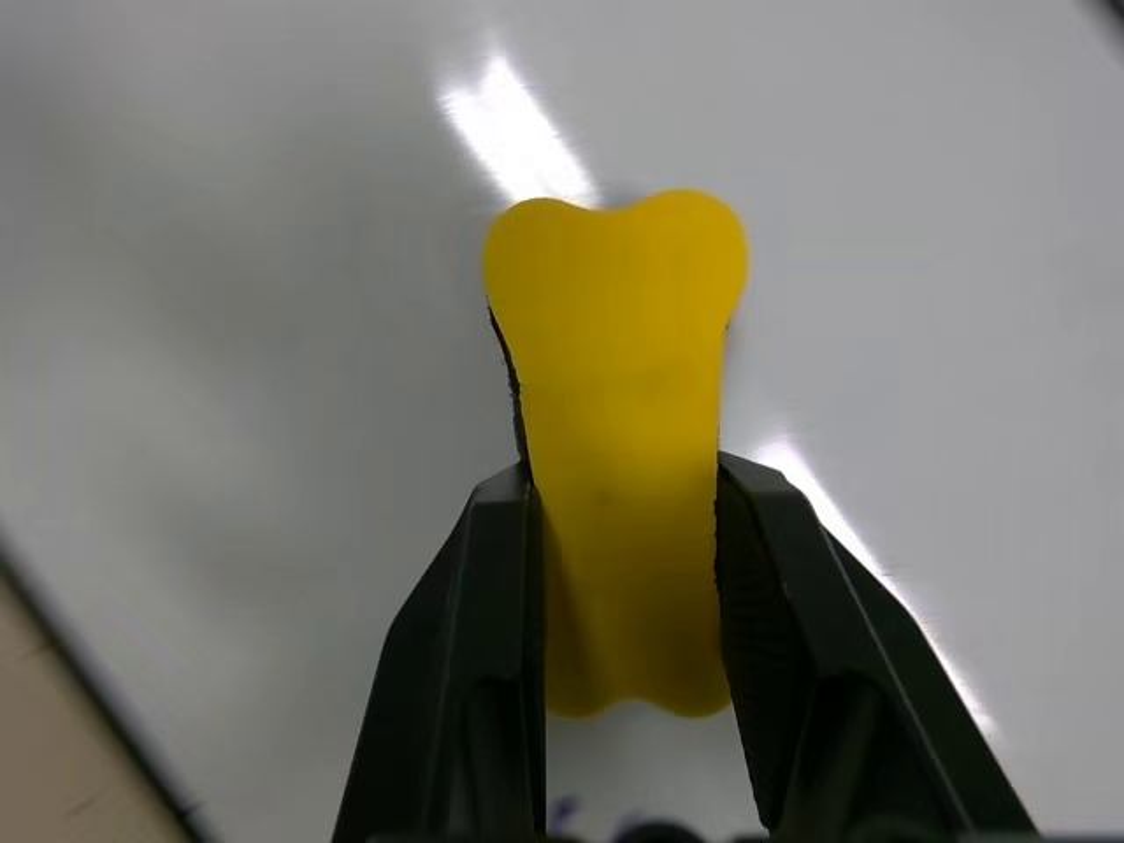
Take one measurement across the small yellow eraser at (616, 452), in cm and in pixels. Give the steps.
Actual size ~ 6.3 cm
Endpoints: (616, 209), (616, 701)
Apparent size = 701 - 209 = 492 px
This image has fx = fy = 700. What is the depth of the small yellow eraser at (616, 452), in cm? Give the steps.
Depth = focal length * actual size / apparent size = 700 * 6.3 / 492 = 9.0 cm
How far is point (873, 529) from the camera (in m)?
0.105
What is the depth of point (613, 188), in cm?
10.5
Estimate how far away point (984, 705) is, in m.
0.107
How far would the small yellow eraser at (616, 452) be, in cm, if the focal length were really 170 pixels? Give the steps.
Depth = focal length * actual size / apparent size = 170 * 6.3 / 492 = 2.2 cm
